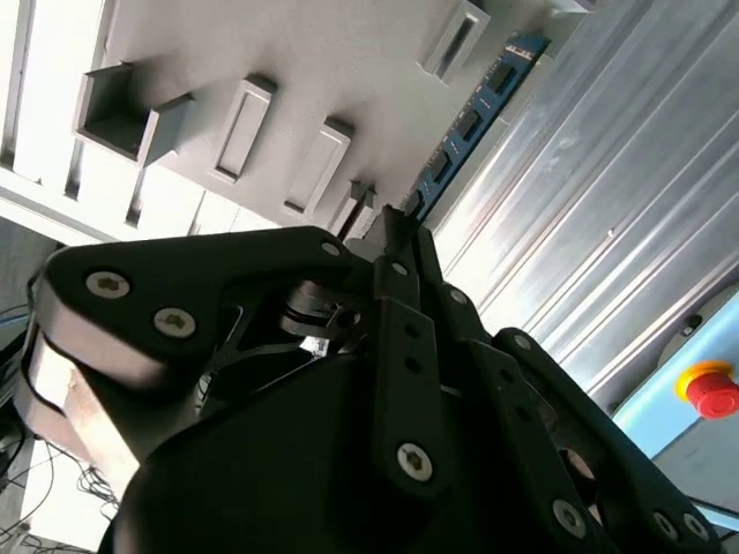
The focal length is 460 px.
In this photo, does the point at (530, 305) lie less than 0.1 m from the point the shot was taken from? nope
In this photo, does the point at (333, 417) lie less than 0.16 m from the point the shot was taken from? yep
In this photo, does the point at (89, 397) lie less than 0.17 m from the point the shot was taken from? yep
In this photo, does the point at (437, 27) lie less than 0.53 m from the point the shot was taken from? yep
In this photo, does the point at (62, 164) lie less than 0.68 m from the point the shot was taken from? yep
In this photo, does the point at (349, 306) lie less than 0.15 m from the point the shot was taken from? yep
